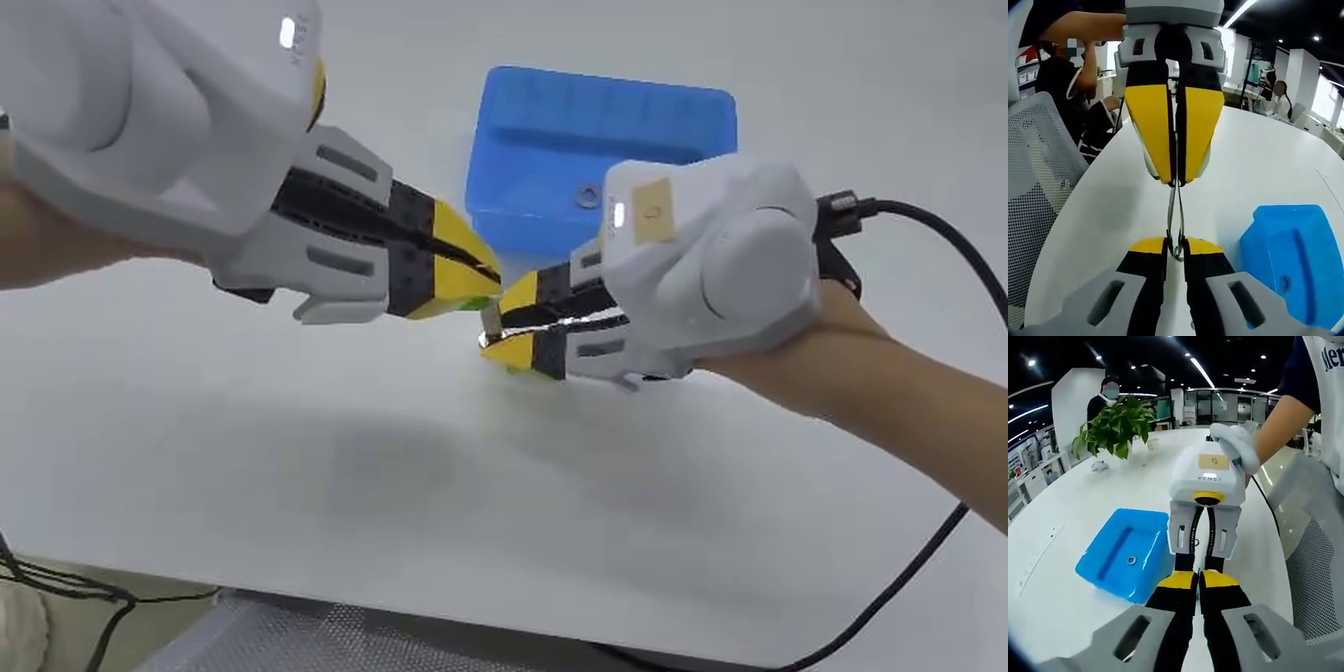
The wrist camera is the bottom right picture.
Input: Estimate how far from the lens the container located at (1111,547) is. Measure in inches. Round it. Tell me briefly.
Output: 11 inches or so.
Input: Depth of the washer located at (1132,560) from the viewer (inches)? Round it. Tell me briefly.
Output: 10 inches, roughly.
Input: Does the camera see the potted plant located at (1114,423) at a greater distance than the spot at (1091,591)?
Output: yes
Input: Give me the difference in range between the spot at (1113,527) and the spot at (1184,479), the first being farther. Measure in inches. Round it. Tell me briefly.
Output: Roughly 6 inches.
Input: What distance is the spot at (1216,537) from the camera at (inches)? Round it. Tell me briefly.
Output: 6 inches.
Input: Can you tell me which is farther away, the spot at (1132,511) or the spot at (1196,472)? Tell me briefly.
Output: The spot at (1132,511), I'd say.
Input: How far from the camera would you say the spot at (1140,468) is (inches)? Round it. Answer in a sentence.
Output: The camera is 25 inches from the spot at (1140,468).
